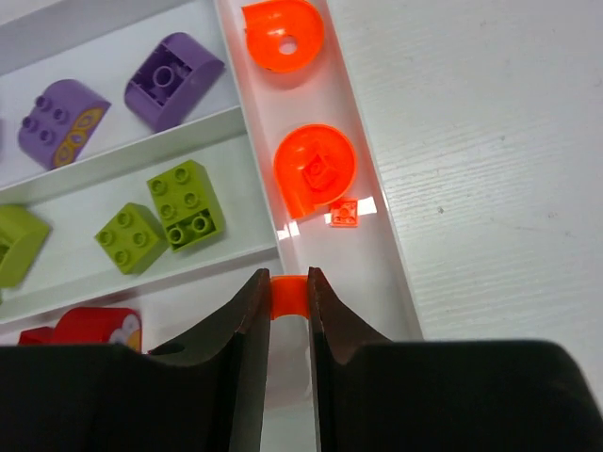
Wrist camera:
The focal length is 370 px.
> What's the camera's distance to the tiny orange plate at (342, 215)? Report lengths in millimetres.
222
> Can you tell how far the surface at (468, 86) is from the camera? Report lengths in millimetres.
223
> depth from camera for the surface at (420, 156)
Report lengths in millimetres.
224
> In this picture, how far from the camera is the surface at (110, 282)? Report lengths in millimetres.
243
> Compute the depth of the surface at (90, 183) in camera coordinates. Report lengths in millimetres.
248
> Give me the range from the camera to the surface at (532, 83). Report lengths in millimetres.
217
